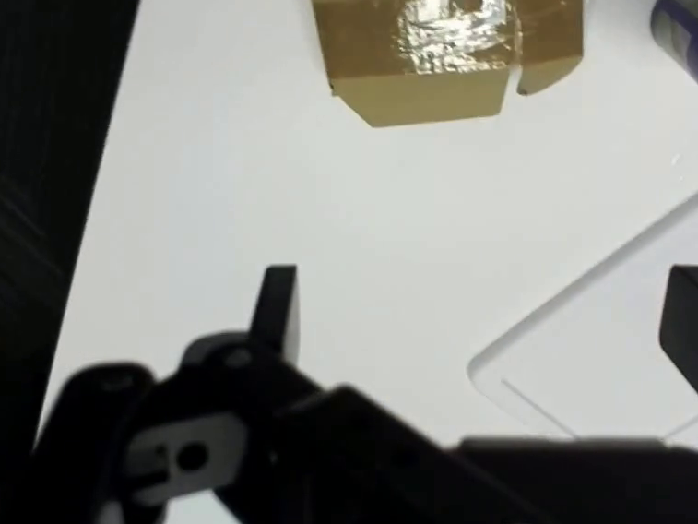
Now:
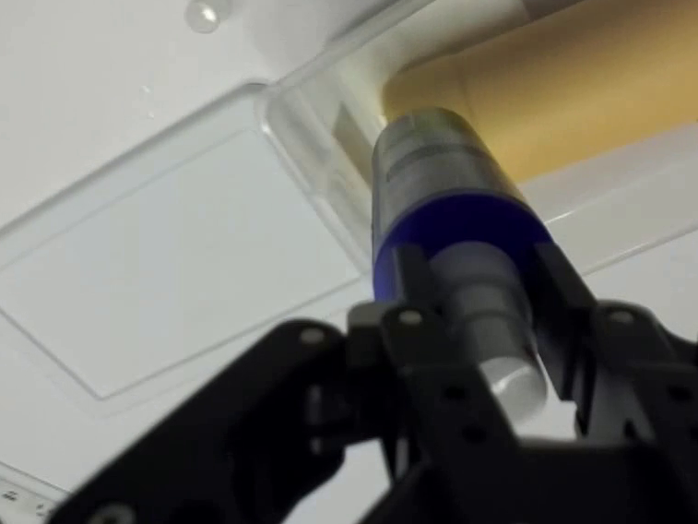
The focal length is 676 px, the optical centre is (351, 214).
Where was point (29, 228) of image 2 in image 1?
[554, 314]
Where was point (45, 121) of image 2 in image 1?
[578, 212]
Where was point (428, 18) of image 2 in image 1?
out of view
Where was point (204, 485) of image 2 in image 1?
on the gripper
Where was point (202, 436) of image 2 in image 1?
on the gripper
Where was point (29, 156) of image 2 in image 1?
[559, 248]
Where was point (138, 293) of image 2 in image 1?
[660, 356]
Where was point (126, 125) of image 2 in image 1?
[660, 197]
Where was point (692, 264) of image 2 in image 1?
out of view
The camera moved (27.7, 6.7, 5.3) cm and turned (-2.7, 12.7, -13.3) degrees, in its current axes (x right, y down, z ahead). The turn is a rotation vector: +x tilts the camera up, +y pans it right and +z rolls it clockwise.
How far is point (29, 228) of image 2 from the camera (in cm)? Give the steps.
Match in image 1: (554, 314)
Lens distortion: small
With the camera's turn undone = (554, 314) rotated by (2.7, -12.7, 13.3) degrees = (376, 304)
Disparity in x = 376 - 29 = 347 px
Pixels from centre = 376 - 351 = 25 px
Depth = (focal length · move right - pixels from centre · move ahead) / disparity = (676 · 27.7 - 25 · 5.3) / 347 = (18725.2 - 132.5) / 347 = 18592.7 / 347 = 53.6 cm
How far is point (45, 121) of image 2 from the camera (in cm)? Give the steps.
Match in image 1: (578, 212)
Lens distortion: small
With the camera's turn undone = (578, 212) rotated by (2.7, -12.7, 13.3) degrees = (420, 214)
Disparity in x = 420 - 45 = 375 px
Pixels from centre = 420 - 351 = 69 px
Depth = (focal length · move right - pixels from centre · move ahead) / disparity = (676 · 27.7 - 69 · 5.3) / 375 = (18725.2 - 365.7) / 375 = 18359.5 / 375 = 49.0 cm
